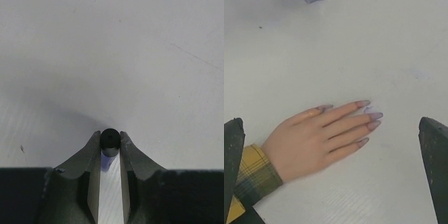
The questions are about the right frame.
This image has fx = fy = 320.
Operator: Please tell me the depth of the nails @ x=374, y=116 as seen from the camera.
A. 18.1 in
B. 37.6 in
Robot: A
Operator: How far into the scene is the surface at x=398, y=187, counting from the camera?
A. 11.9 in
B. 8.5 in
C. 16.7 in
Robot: C
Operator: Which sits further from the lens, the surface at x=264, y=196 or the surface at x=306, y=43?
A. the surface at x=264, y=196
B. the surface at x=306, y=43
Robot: B
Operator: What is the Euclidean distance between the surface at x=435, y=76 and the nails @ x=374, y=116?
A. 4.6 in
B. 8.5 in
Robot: A
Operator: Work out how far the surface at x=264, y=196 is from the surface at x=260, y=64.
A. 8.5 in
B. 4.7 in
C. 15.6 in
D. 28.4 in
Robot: A
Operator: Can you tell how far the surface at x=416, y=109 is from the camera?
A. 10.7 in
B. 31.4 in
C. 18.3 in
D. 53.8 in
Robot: C
